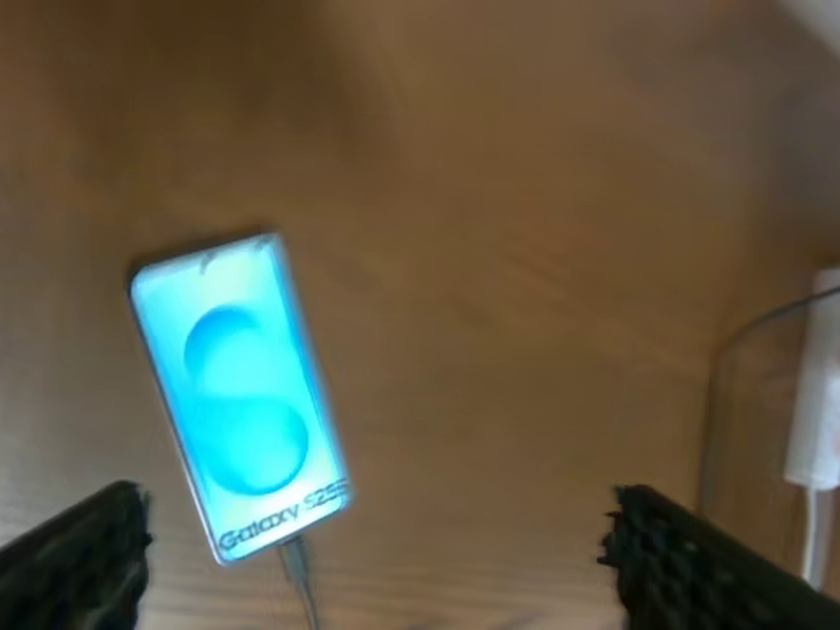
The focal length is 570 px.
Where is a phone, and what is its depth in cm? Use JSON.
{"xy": [216, 305], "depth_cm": 26.2}
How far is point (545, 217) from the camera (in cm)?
36.6
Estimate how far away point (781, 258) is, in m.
0.506
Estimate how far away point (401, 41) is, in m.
0.309
